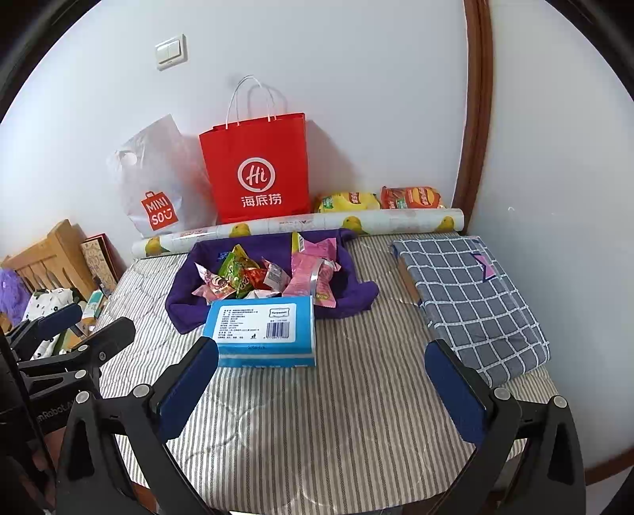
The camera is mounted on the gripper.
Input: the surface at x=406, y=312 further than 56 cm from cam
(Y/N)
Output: N.
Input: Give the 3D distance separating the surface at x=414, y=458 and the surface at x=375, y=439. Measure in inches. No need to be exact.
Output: 2 in.
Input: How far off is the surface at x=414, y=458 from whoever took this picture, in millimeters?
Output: 218 mm.
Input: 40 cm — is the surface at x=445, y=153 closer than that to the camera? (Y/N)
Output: N.
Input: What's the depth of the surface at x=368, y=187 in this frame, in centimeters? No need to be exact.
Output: 66 cm.
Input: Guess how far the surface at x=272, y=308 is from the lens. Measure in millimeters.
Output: 335 mm.
